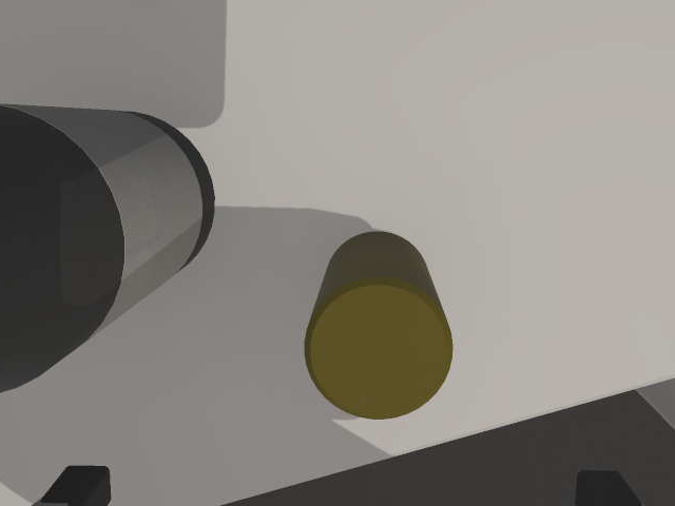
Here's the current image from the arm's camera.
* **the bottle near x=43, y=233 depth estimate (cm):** 11
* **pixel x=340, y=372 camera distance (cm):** 14
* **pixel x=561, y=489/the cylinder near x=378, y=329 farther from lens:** pixel x=561, y=489
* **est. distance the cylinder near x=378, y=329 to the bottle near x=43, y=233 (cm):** 6
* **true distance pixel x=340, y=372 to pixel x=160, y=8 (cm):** 11
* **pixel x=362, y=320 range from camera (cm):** 14
